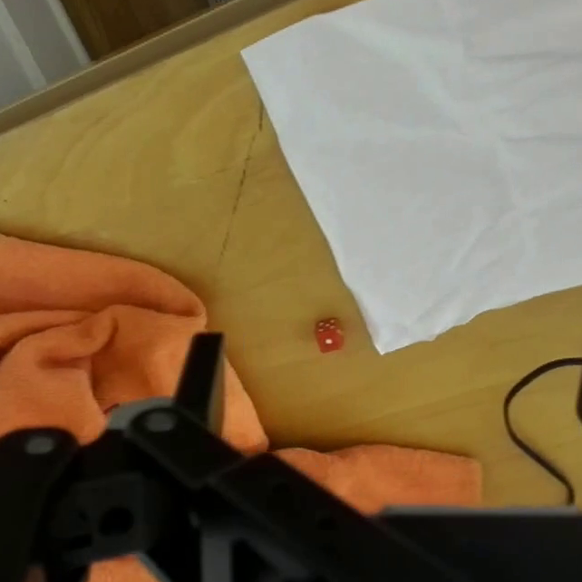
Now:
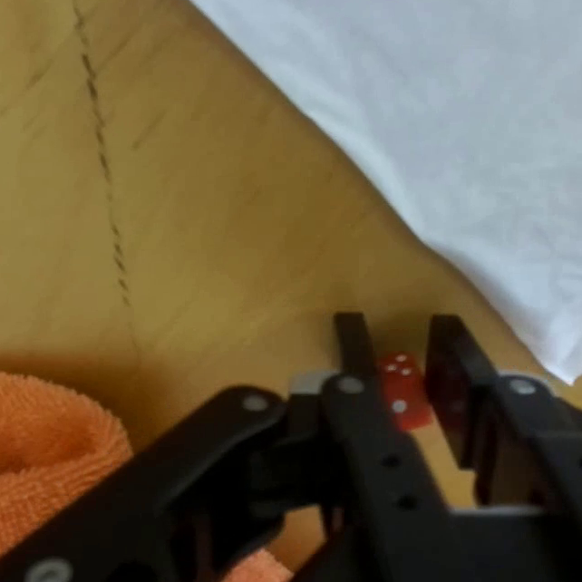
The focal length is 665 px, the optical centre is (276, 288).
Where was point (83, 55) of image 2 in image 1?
[244, 169]
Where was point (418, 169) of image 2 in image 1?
[351, 255]
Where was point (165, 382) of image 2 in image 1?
[221, 295]
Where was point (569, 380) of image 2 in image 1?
[381, 353]
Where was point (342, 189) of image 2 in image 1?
[320, 251]
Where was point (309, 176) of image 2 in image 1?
[310, 242]
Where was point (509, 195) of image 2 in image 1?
[381, 277]
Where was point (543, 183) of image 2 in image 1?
[394, 277]
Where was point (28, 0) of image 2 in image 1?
[232, 145]
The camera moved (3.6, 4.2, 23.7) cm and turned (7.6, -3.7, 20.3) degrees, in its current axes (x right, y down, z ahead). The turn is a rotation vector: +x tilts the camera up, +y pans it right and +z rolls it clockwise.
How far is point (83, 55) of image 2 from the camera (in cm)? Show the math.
Match in image 1: (244, 169)
Lens distortion: small
With the camera's turn undone = (244, 169) rotated by (-7.6, 3.7, -20.3) degrees = (263, 267)
Parallax in y = 267 - 55 = 212 px
Pixels from centre = 267 - 288 = -21 px
Depth = (focal length × move down - pixels from centre × move ahead) / parallax = (665 × 4.2 - (-21) × 23.7) / 212 = (2793 - (-497.7)) / 212 = 3290.7 / 212 = 15.5 cm
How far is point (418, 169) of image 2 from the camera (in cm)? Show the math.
Match in image 1: (351, 255)
Lens distortion: small
With the camera's turn undone = (351, 255) rotated by (-7.6, 3.7, -20.3) degrees = (393, 310)
Parallax in y = 310 - 169 = 141 px
Pixels from centre = 310 - 288 = 22 px
Depth = (focal length × move down - pixels from centre × move ahead) / parallax = (665 × 4.2 - 22 × 23.7) / 141 = (2793 - 521.4) / 141 = 2271.6 / 141 = 16.1 cm
